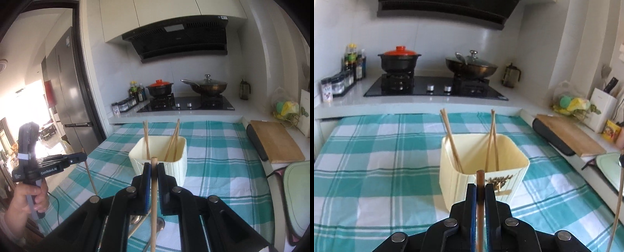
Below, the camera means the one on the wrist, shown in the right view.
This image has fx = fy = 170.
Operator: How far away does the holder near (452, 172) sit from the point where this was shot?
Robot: about 278 millimeters
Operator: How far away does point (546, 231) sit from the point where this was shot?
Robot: about 299 millimeters
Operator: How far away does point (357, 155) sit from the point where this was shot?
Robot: about 419 millimeters
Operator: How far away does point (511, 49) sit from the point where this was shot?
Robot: about 1262 millimeters
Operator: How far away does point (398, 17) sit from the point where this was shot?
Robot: about 914 millimeters
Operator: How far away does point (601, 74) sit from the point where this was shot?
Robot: about 796 millimeters
